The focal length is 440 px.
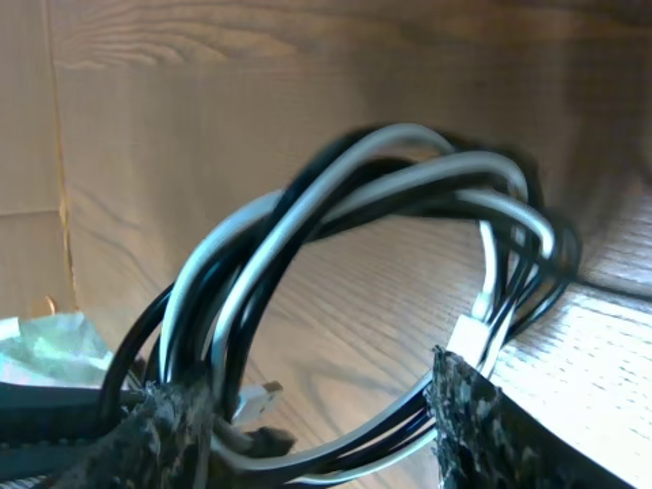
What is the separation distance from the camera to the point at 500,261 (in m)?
0.179

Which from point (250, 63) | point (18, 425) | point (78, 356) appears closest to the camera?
point (18, 425)

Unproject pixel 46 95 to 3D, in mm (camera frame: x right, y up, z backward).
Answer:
(-477, 254, -729)

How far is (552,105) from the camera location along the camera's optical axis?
0.172 meters

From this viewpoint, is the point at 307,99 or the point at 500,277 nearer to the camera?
the point at 500,277

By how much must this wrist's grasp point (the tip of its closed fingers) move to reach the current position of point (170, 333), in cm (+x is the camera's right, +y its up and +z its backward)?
(-3.4, 1.3, -1.2)

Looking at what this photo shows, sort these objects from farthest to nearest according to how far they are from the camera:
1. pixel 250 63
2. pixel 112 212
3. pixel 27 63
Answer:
pixel 27 63 → pixel 112 212 → pixel 250 63

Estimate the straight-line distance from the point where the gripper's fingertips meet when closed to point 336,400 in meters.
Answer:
0.215

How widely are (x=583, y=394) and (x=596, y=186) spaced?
0.083 m

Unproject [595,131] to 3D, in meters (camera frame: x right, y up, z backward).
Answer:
(0.098, 0.041, -0.162)

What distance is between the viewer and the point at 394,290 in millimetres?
244

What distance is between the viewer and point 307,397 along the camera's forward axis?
32.1 cm

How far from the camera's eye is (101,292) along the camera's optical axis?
2.309 ft

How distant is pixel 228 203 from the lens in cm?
36.2

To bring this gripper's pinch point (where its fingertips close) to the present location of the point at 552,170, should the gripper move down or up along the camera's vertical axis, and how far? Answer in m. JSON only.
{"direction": "up", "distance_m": 0.063}

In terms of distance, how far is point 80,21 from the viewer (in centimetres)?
57.9

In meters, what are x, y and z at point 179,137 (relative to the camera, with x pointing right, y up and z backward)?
(-0.138, 0.101, -0.410)

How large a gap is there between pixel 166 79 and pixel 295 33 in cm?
19.7

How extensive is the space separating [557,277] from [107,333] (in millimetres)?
714

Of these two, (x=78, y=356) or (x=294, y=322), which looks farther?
(x=78, y=356)

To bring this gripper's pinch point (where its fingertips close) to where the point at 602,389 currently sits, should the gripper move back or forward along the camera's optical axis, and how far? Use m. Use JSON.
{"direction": "forward", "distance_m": 0.079}

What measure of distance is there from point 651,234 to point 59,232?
2.930 feet

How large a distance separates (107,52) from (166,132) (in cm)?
18.1

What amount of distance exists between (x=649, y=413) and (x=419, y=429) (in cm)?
8.5

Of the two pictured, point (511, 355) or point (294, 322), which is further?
point (294, 322)

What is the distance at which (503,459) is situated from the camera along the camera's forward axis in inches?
2.47

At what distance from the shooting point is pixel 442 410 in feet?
0.275
